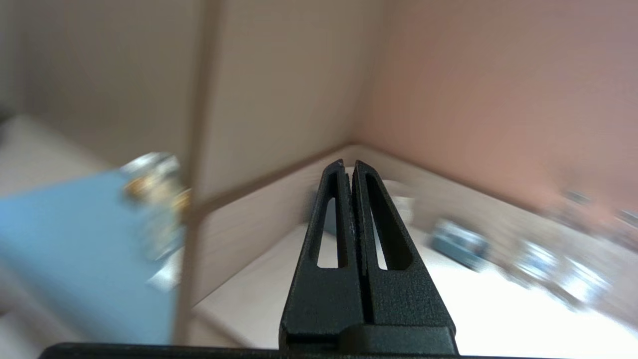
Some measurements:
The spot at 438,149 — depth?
29.7 inches
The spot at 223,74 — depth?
13.3 inches
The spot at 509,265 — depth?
28.6 inches
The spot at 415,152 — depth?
30.8 inches
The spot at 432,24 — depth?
26.9 inches
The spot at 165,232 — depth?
30.0 inches
